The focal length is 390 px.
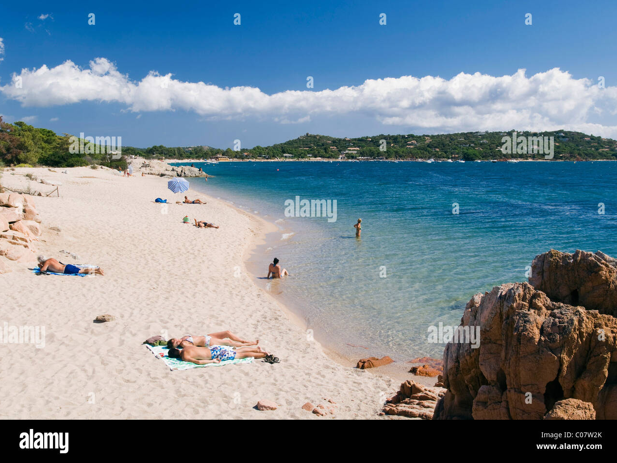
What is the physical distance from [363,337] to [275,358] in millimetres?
2791

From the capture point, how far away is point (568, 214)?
93.7ft

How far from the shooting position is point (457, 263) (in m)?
16.0

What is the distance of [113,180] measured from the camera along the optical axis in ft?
129

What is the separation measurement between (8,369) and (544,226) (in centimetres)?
2619

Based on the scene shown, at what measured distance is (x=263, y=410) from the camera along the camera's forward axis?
5.78 metres

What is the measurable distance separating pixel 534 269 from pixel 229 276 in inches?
421

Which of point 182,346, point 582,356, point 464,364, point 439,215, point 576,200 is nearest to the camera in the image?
point 582,356

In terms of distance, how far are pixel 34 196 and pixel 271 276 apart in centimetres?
1617

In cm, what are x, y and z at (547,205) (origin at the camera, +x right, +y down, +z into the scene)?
(2088, -225, 3423)

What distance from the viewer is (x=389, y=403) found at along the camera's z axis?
20.0 ft

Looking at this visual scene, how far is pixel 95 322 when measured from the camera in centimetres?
847

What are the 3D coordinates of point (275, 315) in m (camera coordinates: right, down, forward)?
(-0.88, 2.27, 10.66)

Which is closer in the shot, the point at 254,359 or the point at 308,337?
the point at 254,359

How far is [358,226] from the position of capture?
2133cm

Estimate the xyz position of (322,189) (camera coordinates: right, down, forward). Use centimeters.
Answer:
(195, -586, 5452)

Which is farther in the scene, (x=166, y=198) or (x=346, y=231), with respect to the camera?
(x=166, y=198)

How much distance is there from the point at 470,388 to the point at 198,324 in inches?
252

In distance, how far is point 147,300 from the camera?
1026 cm

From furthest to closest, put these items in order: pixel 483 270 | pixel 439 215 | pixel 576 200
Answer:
pixel 576 200 > pixel 439 215 > pixel 483 270

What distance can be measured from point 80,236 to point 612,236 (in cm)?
2553

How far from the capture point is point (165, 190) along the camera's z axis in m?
39.3
